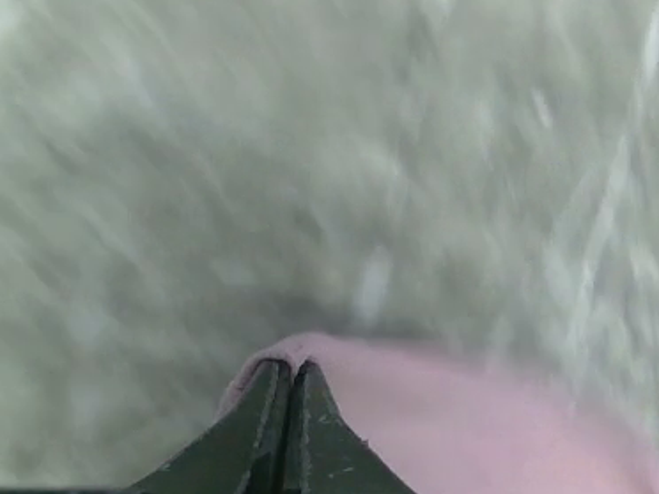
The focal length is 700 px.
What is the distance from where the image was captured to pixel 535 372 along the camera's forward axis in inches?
10.98

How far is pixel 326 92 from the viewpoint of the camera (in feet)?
0.740

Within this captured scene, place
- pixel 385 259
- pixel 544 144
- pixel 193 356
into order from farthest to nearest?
pixel 544 144 > pixel 385 259 > pixel 193 356

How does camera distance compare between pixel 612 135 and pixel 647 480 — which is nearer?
pixel 612 135

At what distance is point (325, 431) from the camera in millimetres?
100

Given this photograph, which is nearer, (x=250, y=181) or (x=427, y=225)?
(x=250, y=181)

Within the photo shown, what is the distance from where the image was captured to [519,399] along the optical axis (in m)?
0.277

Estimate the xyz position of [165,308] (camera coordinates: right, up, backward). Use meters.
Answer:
(-0.051, -0.019, -0.213)

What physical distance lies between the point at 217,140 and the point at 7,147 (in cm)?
5.9

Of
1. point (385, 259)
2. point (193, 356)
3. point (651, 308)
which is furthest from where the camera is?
point (651, 308)

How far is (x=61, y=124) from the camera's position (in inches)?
7.64

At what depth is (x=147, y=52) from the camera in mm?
201

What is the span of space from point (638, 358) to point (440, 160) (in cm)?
13.8

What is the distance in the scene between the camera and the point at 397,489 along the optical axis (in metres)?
0.081

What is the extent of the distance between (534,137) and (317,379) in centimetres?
16.7

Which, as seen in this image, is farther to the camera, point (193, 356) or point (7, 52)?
point (193, 356)

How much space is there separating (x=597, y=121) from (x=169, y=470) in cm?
23.8

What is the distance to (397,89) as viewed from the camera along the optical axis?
23.6cm

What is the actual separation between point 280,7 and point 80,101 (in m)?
0.067

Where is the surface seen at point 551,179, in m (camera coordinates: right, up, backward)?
(0.085, 0.025, -0.268)

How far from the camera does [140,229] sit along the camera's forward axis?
20.7 cm

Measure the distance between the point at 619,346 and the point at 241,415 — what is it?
9.24 inches

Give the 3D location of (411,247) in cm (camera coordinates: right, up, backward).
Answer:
(2.9, 0.0, -24.6)
